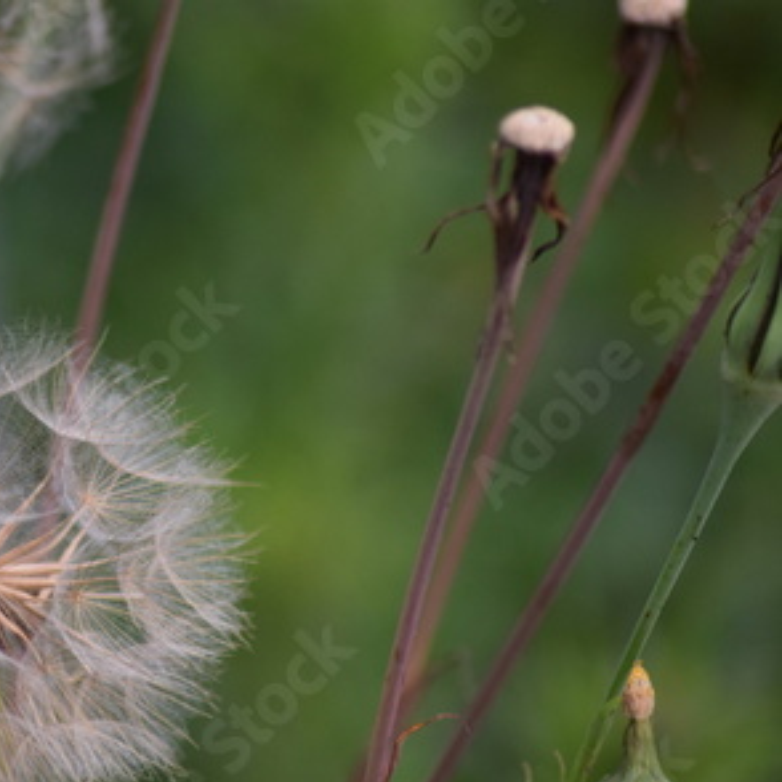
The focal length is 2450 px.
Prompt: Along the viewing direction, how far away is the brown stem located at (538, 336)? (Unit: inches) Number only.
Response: 9.0

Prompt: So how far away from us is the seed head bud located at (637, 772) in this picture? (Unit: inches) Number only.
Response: 7.8

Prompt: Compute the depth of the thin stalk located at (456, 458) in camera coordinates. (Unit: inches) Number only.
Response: 7.2

